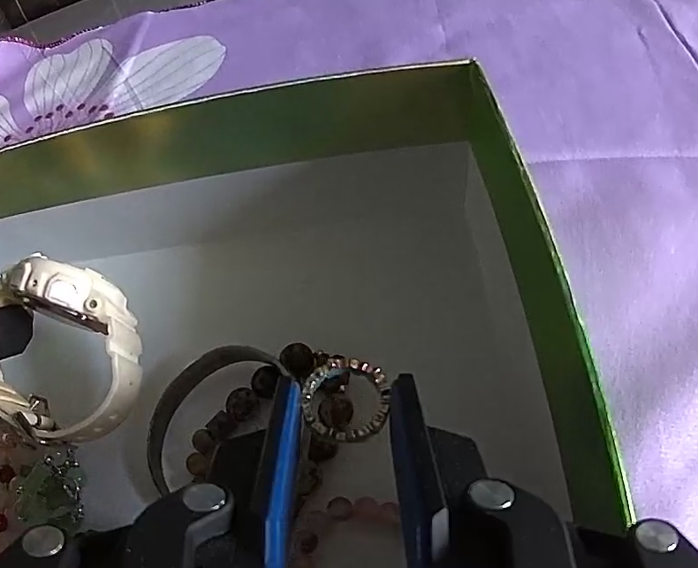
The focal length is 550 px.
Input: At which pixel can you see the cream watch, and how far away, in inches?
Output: (67, 308), 6.1 inches
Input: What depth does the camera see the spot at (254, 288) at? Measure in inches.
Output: Roughly 8.2 inches.
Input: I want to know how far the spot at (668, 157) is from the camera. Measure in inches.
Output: 8.8 inches from the camera.
